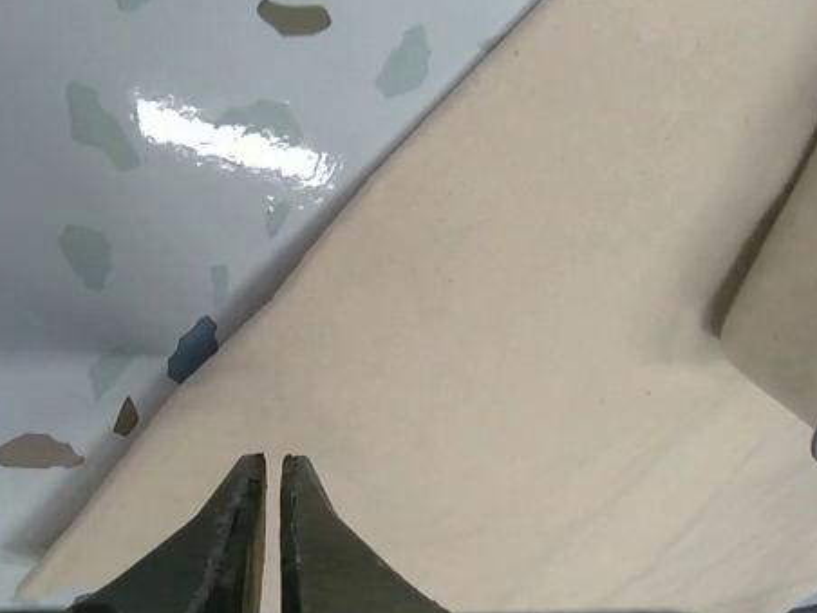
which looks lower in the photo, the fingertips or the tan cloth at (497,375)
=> the fingertips
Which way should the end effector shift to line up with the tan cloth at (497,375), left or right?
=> right
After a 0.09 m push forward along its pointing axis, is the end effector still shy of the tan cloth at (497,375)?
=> no
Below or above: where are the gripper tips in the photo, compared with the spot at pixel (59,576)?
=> above
